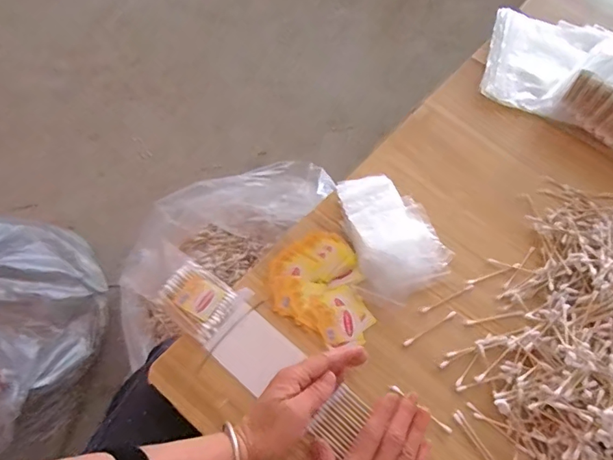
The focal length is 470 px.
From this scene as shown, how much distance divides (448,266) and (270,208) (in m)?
0.472

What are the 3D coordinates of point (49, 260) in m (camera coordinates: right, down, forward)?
(-0.463, 0.056, 0.898)

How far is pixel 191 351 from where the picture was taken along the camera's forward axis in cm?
48.6

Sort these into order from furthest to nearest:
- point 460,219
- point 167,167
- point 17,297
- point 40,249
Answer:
point 167,167
point 40,249
point 17,297
point 460,219

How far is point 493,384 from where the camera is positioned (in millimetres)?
460

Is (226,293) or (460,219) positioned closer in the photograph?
(226,293)

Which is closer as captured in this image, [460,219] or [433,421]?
[433,421]

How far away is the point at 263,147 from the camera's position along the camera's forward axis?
3.967ft

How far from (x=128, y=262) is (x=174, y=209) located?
4.96 inches

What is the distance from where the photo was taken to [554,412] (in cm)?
43.7

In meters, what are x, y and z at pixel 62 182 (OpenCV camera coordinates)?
(-0.628, -0.123, 1.279)

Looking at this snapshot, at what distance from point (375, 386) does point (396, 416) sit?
0.044m

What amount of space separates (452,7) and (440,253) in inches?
53.57

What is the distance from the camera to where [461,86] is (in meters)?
0.640

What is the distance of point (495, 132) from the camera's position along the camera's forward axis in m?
0.629

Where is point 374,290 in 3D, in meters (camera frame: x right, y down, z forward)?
(0.074, 0.065, 0.509)

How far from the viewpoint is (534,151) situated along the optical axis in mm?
619

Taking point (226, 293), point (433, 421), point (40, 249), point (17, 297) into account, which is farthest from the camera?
point (40, 249)

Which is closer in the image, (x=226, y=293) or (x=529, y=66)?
(x=226, y=293)

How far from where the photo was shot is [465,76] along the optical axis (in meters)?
0.645

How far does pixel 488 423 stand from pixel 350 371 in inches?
5.66

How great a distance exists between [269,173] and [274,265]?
0.461 m

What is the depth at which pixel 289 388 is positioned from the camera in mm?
408
